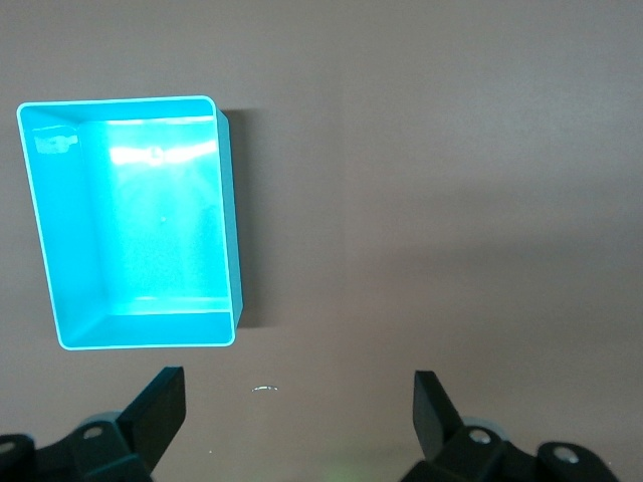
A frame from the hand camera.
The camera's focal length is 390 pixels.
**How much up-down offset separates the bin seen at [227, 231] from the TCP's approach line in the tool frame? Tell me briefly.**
Just 49 mm up.

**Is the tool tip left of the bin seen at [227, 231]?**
no

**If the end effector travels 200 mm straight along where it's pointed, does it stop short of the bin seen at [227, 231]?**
yes

